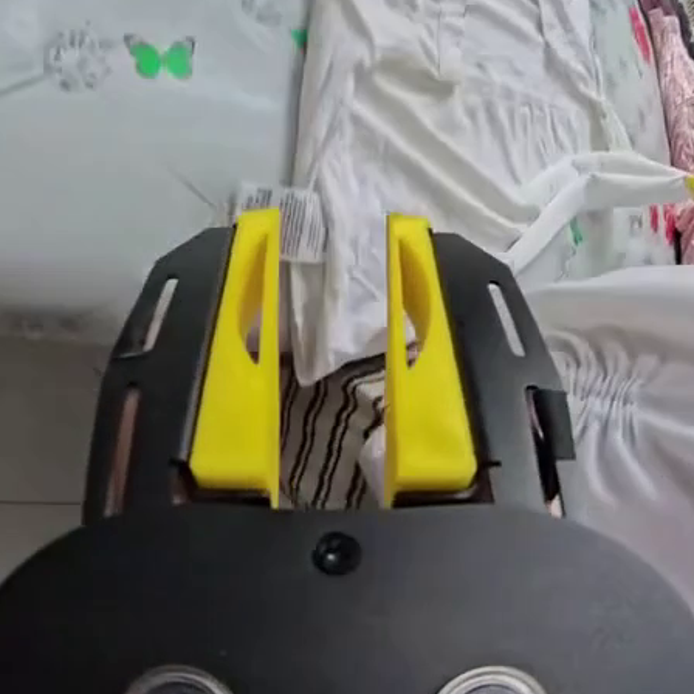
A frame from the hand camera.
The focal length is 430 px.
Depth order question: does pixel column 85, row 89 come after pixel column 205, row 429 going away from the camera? Yep.
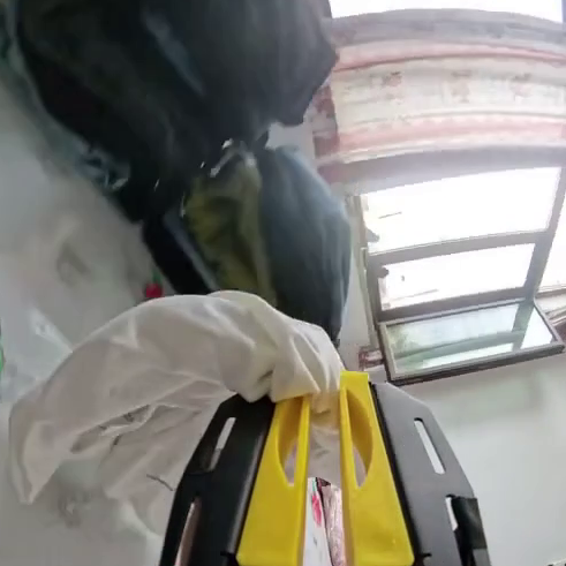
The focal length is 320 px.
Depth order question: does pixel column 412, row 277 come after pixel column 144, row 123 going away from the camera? Yep.
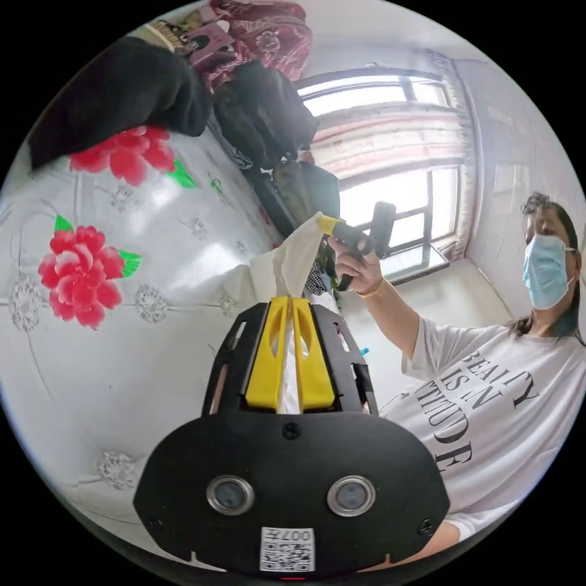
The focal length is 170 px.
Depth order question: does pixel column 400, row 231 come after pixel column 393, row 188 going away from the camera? Yep.
